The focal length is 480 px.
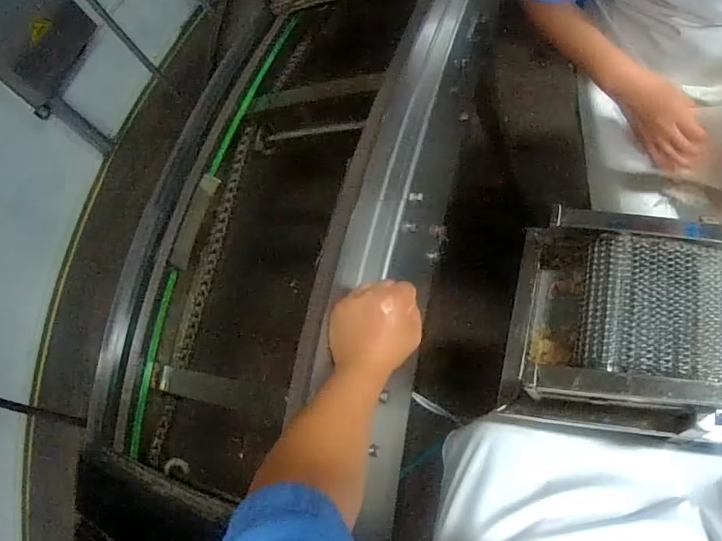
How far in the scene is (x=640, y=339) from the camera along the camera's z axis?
1.354 feet

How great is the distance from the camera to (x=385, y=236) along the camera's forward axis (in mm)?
532

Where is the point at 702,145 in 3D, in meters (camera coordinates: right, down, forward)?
(0.403, -0.174, 0.461)

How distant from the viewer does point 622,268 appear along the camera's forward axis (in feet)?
1.49

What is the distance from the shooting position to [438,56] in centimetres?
62.1

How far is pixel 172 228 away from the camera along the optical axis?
731 millimetres

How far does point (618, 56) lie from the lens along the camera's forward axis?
19.68 inches

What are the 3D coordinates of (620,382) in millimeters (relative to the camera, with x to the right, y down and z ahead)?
(253, 109, 408)

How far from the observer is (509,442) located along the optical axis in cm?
56.8

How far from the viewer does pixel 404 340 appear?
464 mm

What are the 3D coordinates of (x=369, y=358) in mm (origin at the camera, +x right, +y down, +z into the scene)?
(7, 80, 433)

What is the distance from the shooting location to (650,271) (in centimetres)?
43.8
